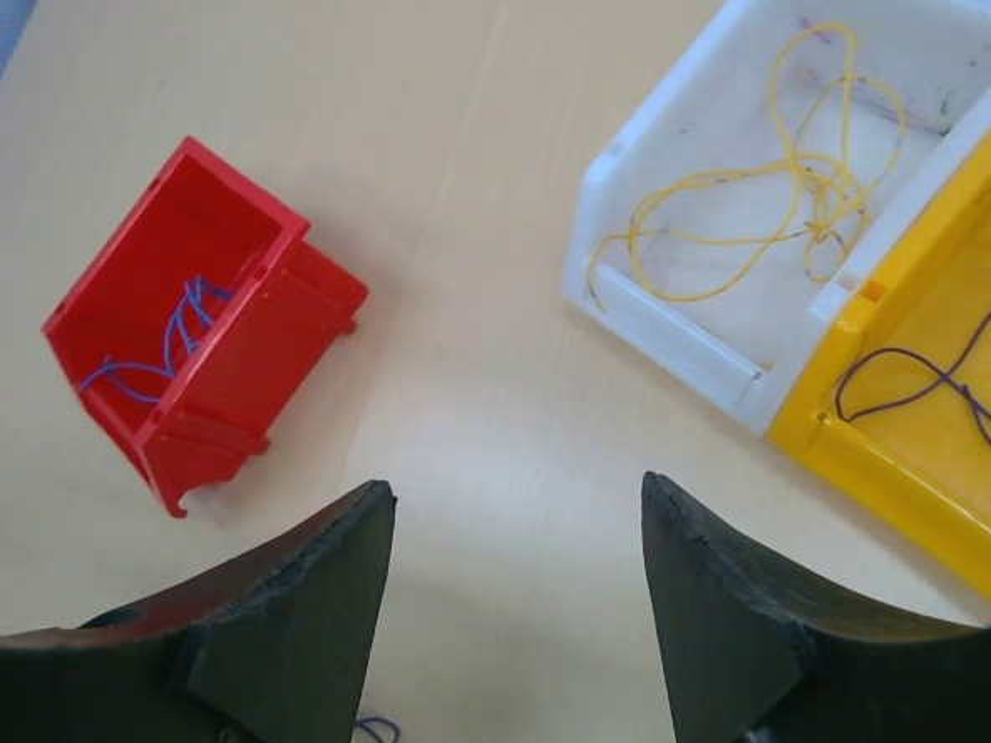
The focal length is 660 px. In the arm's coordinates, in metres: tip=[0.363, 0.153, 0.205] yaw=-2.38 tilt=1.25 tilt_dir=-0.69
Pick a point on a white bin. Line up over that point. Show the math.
White bin: at (958, 59)
Where the gripper would land: (658, 571)
Error right in the picture ~ 0.149 m
Error up in the picture ~ 0.188 m
Picture right, in the arm's axes = (cos(yaw), sin(yaw)) = (cos(-2.38), sin(-2.38)) = (-0.724, -0.690)
Picture up, in the arm's axes = (-sin(yaw), cos(yaw)) = (0.690, -0.724)
Move = error right * picture right + error up * picture up = 0.149 * (-0.724, -0.690) + 0.188 * (0.690, -0.724) = (0.022, -0.239) m
New position = tip + move = (0.363, 0.153) + (0.022, -0.239) = (0.385, -0.086) m
Length of the move = sqrt(0.022**2 + (-0.239)**2) = 0.240 m
Lined up to begin with (within 0.02 m)? 0.240 >= 0.02, so no
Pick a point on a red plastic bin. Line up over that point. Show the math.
Red plastic bin: at (203, 221)
Where the gripper would land: (658, 571)
Error right in the picture ~ -0.251 m
Error up in the picture ~ 0.215 m
Picture right, in the arm's axes = (cos(yaw), sin(yaw)) = (cos(-2.38), sin(-2.38)) = (-0.724, -0.690)
Picture up, in the arm's axes = (-sin(yaw), cos(yaw)) = (0.690, -0.724)
Move = error right * picture right + error up * picture up = -0.251 * (-0.724, -0.690) + 0.215 * (0.690, -0.724) = (0.330, 0.018) m
New position = tip + move = (0.363, 0.153) + (0.330, 0.018) = (0.693, 0.171) m
Length of the move = sqrt(0.330**2 + 0.018**2) = 0.330 m
Lined up to begin with (within 0.02 m)? 0.330 >= 0.02, so no
